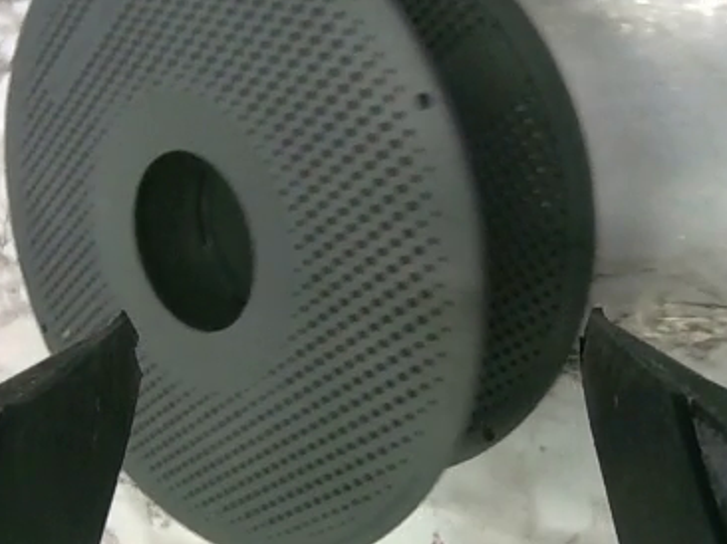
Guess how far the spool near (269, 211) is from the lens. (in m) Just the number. 0.205
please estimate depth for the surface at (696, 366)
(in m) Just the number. 0.212
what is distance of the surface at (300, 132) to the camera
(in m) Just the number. 0.194
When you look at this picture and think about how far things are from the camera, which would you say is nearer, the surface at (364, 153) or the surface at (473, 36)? surface at (364, 153)
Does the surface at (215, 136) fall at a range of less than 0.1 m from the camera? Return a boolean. false
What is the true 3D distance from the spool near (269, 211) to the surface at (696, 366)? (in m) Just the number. 0.123
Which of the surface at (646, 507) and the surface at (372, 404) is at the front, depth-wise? surface at (646, 507)
